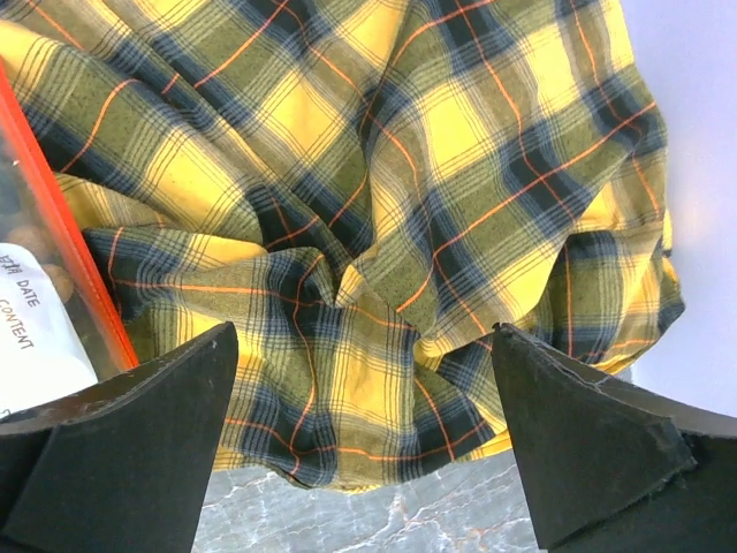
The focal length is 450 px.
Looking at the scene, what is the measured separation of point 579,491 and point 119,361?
9.07 inches

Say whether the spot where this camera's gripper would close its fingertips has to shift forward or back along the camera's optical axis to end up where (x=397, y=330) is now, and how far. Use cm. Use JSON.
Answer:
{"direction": "forward", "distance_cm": 11.8}

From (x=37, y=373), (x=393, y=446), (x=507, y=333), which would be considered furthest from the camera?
(x=393, y=446)

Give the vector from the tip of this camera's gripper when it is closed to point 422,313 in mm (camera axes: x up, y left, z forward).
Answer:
(-4, -34, 118)

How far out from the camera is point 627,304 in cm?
33.2

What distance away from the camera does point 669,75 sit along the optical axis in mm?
401

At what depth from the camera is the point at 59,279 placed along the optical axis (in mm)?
220

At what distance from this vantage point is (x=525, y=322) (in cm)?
33.3

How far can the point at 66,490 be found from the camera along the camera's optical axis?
0.214 ft

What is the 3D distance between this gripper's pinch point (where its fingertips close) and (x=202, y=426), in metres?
0.057

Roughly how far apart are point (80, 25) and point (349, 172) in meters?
0.195

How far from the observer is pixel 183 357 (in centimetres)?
10.9

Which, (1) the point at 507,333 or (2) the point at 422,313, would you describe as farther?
(2) the point at 422,313

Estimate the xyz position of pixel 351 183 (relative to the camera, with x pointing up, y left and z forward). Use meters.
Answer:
(0.070, 0.012, 0.336)

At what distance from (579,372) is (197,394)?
92 millimetres

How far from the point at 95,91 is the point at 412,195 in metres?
0.200

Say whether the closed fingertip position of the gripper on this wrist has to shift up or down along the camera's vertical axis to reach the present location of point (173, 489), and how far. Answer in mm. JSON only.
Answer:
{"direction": "down", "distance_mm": 31}

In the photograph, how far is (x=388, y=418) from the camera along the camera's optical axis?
28.7 centimetres

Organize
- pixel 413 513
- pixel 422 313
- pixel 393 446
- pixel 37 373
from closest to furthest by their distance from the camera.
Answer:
pixel 37 373 < pixel 422 313 < pixel 393 446 < pixel 413 513

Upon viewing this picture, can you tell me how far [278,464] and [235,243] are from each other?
0.428 feet

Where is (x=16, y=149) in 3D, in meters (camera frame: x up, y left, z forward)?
(0.068, 0.187, 0.236)

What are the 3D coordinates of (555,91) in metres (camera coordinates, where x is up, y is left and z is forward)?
(0.136, -0.136, 0.325)

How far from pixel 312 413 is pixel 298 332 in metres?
0.053

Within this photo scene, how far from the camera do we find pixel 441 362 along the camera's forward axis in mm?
300

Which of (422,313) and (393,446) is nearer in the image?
(422,313)

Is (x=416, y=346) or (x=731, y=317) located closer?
(x=416, y=346)

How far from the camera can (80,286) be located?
23.4 cm
